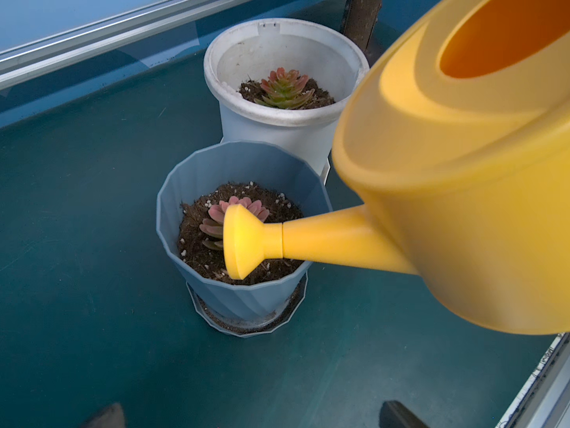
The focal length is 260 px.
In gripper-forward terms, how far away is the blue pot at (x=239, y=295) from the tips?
3.7 in
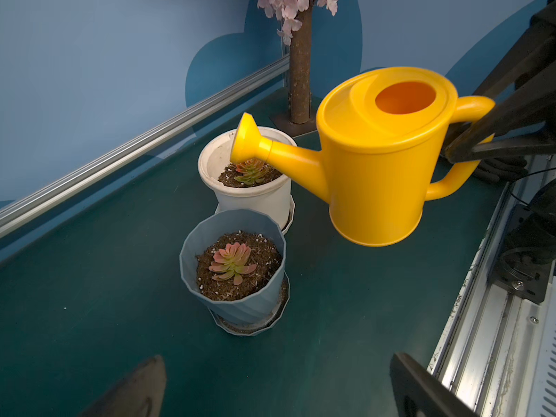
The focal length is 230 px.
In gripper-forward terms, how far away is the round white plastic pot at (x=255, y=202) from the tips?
10.7 in
